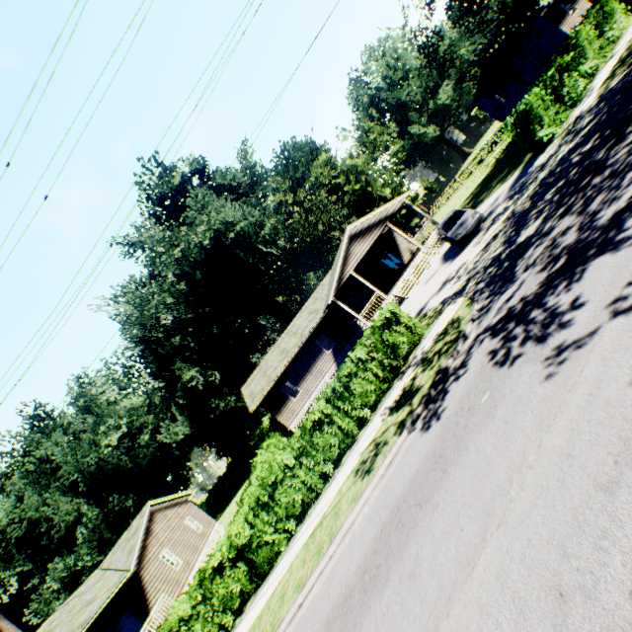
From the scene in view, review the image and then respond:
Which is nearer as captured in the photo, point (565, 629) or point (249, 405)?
point (565, 629)

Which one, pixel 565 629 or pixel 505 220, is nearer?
pixel 565 629

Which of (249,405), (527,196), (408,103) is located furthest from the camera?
(408,103)

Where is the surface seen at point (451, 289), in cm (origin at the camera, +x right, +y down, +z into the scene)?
(615, -119, 1432)

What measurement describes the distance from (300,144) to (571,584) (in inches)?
2245

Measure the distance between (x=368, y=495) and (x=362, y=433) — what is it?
3.52 m

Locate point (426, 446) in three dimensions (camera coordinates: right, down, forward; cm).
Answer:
(266, 316, 763)

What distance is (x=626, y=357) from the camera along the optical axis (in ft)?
14.5

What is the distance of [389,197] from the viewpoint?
48500mm

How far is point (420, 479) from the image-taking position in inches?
274

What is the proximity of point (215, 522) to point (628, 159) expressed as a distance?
3567 centimetres

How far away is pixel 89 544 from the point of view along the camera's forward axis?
45.5 meters

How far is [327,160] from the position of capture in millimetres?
46000

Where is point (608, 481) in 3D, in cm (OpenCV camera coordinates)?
(336, 190, 362)

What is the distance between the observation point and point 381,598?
5633 millimetres

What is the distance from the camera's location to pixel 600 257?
634cm

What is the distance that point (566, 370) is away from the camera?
5246 mm

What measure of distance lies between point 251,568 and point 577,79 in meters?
26.4

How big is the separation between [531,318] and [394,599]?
6.20m

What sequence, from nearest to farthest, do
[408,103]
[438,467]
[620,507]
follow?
[620,507]
[438,467]
[408,103]

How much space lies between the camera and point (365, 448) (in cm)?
1073

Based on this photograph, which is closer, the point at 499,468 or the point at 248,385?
the point at 499,468

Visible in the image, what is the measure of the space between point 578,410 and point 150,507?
3027 centimetres
